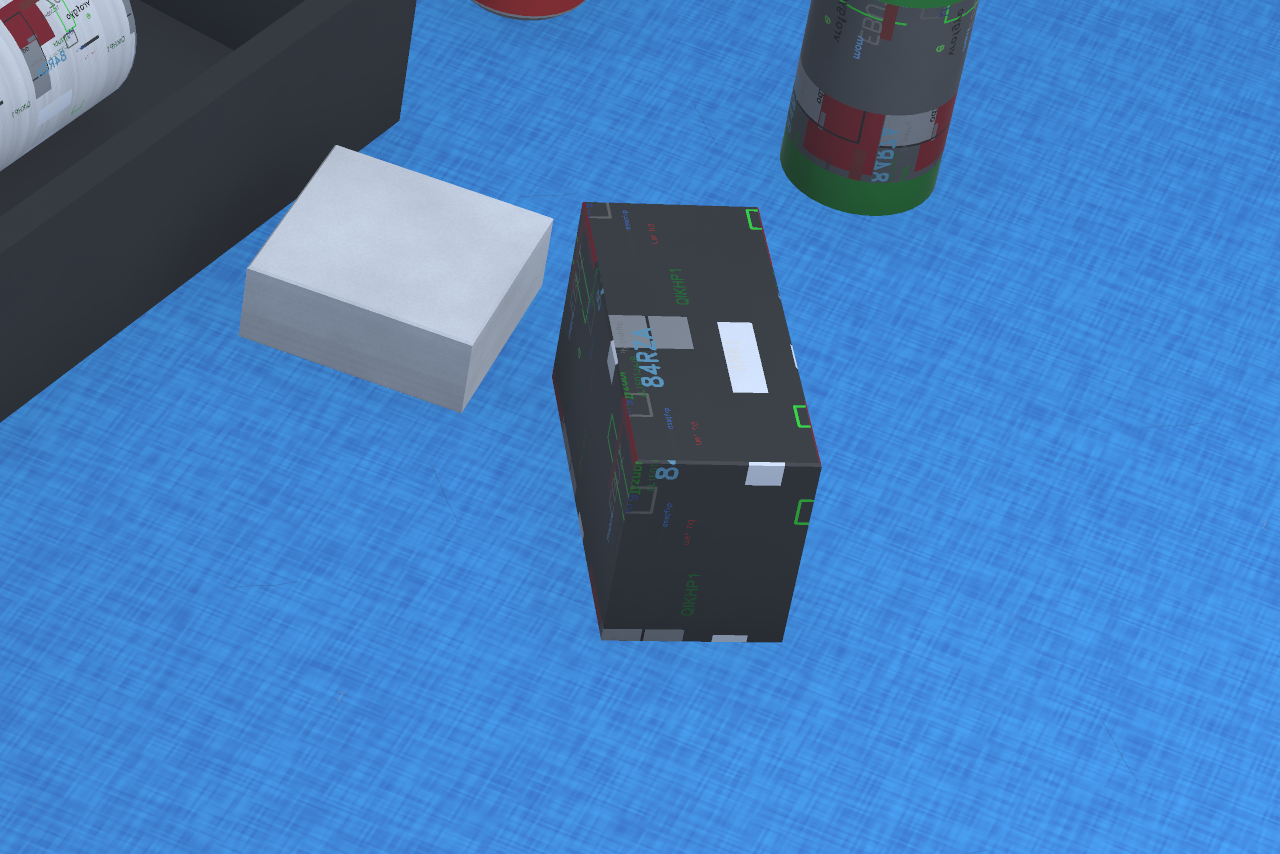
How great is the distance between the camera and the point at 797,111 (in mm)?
1728

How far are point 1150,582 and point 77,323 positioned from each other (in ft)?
1.193

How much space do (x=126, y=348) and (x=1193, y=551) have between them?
36.2cm

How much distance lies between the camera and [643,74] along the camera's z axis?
1779 mm

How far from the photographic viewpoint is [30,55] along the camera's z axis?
1632 mm

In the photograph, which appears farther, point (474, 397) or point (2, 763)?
point (474, 397)

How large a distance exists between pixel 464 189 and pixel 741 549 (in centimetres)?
20.2

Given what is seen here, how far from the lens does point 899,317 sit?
1.693 m

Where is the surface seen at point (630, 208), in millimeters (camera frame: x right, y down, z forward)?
(-3, -72, 1591)

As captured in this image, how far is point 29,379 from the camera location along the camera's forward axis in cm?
158.6

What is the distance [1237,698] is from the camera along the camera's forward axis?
5.147ft

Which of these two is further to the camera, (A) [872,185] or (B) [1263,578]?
(A) [872,185]

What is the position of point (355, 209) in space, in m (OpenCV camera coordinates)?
(-0.096, -0.074, 1.644)

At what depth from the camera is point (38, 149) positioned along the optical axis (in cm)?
168.9

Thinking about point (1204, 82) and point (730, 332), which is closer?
point (730, 332)

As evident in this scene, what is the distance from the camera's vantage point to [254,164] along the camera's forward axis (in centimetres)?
165.4

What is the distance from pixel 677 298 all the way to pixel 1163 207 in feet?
0.899
